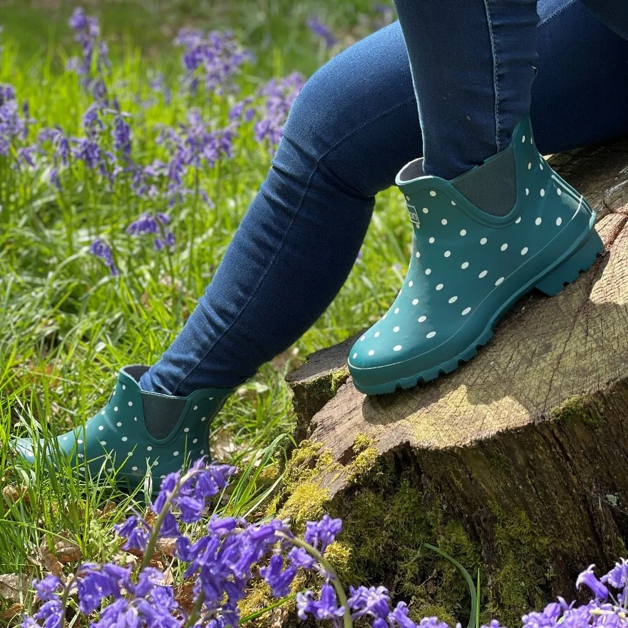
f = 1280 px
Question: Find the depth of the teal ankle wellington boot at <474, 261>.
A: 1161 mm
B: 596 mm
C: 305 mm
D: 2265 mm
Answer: A

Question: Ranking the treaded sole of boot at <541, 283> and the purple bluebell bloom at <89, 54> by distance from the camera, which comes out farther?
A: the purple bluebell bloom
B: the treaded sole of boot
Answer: A

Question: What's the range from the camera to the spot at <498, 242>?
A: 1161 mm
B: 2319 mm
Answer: A

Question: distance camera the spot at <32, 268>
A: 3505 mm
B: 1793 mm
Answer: B

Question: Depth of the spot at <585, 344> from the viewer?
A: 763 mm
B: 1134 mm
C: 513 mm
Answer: B

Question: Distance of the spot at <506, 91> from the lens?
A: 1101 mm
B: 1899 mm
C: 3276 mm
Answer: A

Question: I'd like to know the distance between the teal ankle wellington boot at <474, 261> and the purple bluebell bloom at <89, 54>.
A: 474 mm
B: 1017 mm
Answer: B

